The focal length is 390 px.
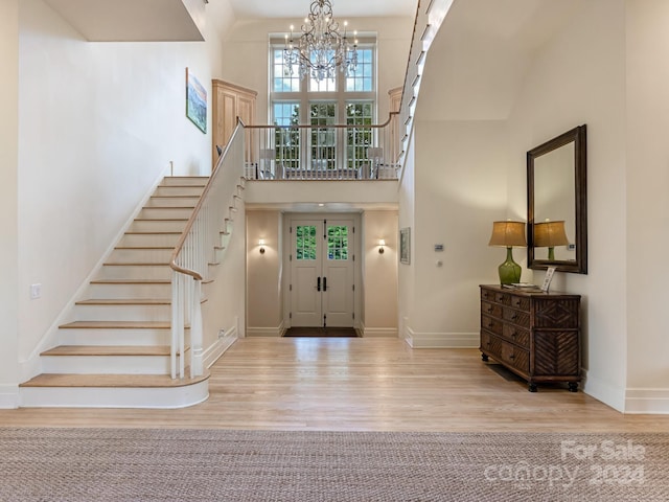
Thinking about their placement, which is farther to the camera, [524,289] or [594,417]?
[524,289]

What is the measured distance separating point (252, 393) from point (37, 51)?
3.52 meters

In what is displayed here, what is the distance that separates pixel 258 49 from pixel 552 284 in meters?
8.32

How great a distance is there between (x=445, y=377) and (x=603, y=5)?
12.2ft

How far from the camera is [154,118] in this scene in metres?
5.86

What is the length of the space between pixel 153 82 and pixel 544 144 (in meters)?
5.37

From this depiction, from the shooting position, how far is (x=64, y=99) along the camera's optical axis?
3.76 meters

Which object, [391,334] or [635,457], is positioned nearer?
[635,457]

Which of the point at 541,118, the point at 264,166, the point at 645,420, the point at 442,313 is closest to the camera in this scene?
the point at 645,420

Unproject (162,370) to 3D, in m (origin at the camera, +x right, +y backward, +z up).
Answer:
(-1.53, -3.50, -1.07)

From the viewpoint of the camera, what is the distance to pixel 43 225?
3.47m

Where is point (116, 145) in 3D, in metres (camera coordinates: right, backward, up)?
(-2.65, -4.77, 1.28)

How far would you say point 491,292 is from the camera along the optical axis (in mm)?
4480

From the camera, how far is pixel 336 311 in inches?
335

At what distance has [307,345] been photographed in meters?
5.38

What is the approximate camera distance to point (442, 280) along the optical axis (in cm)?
539

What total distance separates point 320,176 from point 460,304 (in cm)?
339

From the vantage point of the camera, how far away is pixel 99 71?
4.41 metres

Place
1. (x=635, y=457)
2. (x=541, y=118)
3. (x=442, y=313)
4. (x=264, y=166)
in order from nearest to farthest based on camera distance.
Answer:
1. (x=635, y=457)
2. (x=541, y=118)
3. (x=442, y=313)
4. (x=264, y=166)

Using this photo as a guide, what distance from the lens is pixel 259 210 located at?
7.60m

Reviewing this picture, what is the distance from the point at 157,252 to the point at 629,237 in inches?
189

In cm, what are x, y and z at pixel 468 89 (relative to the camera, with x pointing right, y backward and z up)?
(166, -486, 200)

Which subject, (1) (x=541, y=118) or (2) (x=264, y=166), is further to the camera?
(2) (x=264, y=166)
